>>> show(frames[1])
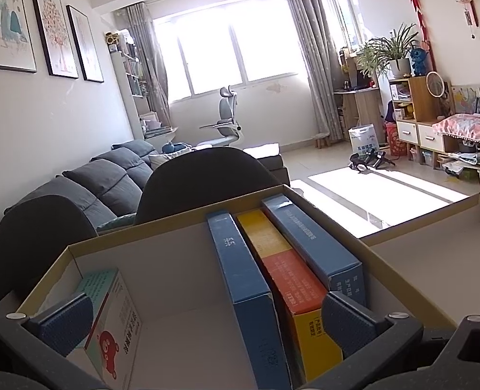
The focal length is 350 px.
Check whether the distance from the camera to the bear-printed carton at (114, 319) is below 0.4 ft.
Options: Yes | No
No

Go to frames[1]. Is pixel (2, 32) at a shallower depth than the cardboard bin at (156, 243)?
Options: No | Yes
No

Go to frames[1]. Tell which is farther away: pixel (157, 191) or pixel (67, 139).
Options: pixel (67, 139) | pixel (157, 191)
pixel (67, 139)

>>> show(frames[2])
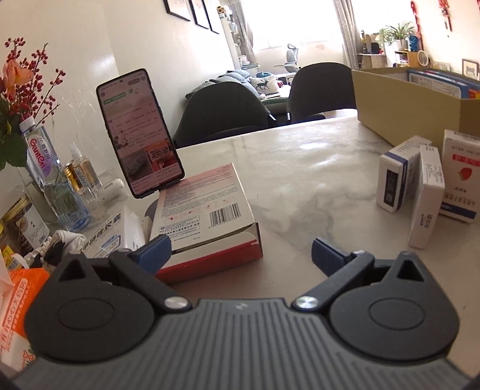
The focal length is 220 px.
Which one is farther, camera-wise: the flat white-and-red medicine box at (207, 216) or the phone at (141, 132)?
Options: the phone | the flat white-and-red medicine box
the phone

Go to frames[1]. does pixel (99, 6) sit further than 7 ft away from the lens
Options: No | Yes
Yes

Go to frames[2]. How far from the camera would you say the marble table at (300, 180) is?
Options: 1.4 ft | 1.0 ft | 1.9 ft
1.0 ft

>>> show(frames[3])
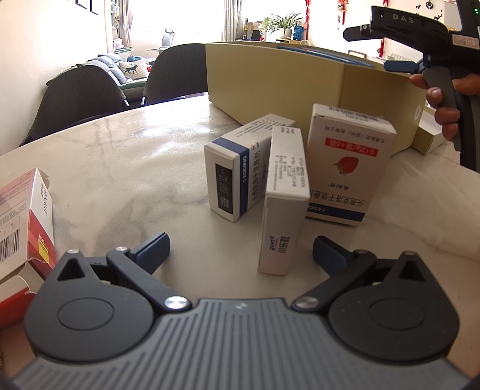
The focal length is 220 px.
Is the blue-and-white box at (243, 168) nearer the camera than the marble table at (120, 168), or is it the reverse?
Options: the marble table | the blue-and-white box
the blue-and-white box

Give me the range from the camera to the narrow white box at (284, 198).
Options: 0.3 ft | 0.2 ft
0.3 ft

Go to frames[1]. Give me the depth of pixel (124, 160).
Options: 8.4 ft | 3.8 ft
8.4 ft

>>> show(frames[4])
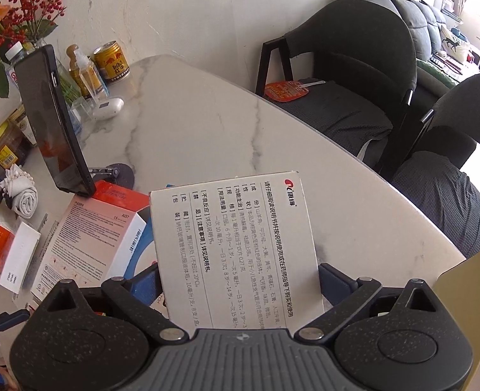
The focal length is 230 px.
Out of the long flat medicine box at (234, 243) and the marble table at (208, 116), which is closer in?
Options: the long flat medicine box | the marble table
the long flat medicine box

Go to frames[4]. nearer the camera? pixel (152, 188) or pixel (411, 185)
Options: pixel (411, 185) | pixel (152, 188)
pixel (152, 188)

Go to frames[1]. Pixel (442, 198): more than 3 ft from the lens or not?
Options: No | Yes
Yes

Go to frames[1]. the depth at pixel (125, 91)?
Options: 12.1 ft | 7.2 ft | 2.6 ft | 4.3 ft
12.1 ft

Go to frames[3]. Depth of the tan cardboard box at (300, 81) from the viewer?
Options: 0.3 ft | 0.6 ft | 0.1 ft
0.6 ft

